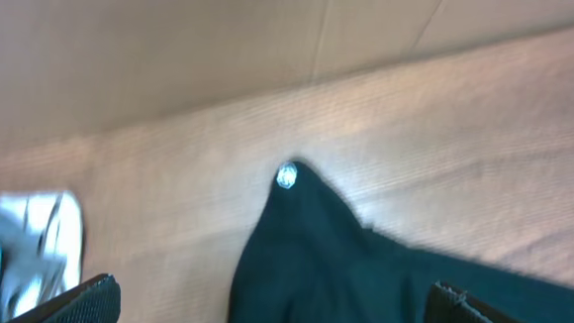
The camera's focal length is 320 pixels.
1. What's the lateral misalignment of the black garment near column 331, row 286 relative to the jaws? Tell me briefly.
Roughly 6 centimetres to the right for the black garment.
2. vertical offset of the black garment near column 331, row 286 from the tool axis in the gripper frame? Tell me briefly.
Move 18 centimetres down.
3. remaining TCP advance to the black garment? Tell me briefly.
That'd be 19 centimetres.
